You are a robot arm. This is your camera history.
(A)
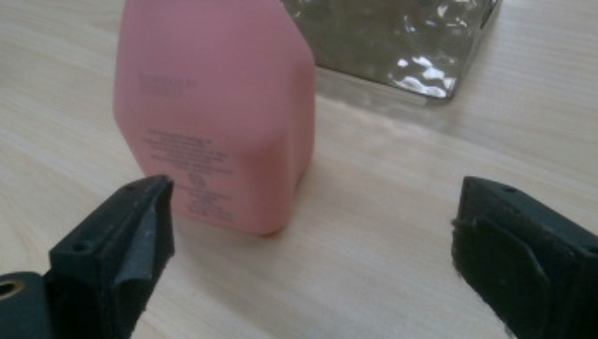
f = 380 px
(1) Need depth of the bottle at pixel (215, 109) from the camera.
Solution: About 11.9 cm.
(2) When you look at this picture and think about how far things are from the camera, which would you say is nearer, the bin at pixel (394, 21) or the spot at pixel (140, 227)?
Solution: The spot at pixel (140, 227).
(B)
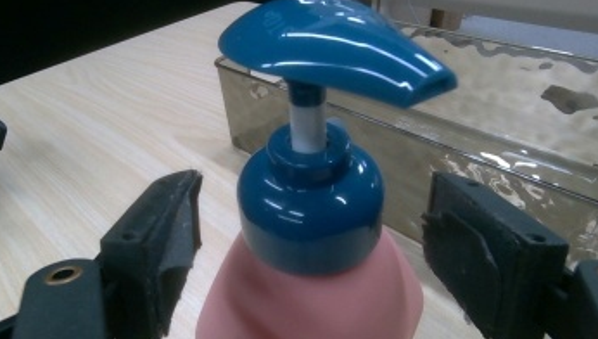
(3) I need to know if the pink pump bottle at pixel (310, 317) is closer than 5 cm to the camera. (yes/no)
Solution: No.
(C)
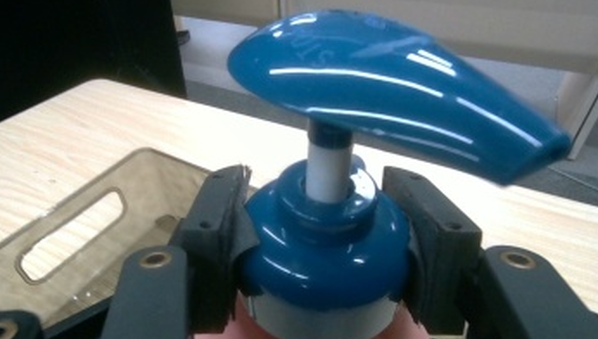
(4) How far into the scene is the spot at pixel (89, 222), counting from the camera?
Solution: About 33.8 cm.
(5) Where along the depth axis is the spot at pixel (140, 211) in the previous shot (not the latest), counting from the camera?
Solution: About 7.4 cm.
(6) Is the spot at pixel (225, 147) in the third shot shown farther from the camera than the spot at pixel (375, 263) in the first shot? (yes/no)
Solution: Yes.
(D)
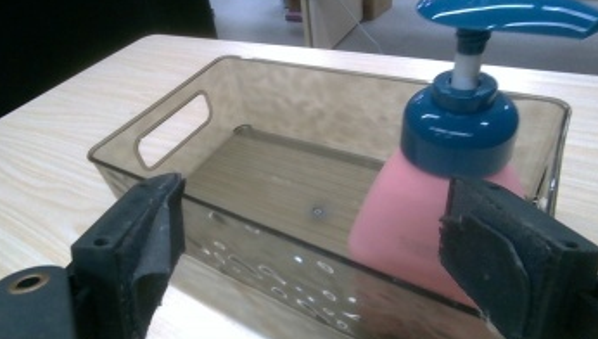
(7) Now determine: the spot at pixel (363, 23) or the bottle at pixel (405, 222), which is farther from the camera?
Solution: The spot at pixel (363, 23).
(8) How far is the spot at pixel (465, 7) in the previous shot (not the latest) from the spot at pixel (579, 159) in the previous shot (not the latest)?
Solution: About 71.0 cm.
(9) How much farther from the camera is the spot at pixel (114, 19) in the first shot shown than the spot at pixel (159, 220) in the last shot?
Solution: 25.2 cm.
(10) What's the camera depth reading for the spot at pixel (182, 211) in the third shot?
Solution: About 32.5 cm.
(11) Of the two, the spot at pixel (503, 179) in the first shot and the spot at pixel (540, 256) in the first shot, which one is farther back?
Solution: The spot at pixel (503, 179) in the first shot.
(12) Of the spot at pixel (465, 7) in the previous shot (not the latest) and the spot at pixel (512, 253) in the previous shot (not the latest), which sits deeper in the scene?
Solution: The spot at pixel (465, 7) in the previous shot (not the latest).
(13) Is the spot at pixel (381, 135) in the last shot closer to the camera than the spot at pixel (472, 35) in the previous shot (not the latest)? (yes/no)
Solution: Yes.
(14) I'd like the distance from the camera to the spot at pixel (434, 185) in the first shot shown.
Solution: About 19.2 cm.
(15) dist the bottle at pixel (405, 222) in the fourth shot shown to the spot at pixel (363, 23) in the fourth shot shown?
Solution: About 212.3 cm.
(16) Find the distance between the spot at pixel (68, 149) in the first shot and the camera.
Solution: About 22.5 cm.
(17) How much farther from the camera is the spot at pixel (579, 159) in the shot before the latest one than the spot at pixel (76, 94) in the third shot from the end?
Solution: 101.9 cm.
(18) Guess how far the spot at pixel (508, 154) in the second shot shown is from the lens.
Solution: About 31.0 cm.
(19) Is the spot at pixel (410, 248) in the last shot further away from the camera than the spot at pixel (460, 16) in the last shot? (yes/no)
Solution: Yes.
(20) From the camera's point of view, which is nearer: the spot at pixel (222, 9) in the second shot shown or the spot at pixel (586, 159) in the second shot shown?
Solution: The spot at pixel (586, 159) in the second shot shown.
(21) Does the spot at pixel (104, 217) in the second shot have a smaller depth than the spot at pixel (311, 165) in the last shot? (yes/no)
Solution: Yes.
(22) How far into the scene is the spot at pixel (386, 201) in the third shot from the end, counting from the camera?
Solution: About 23.6 cm.
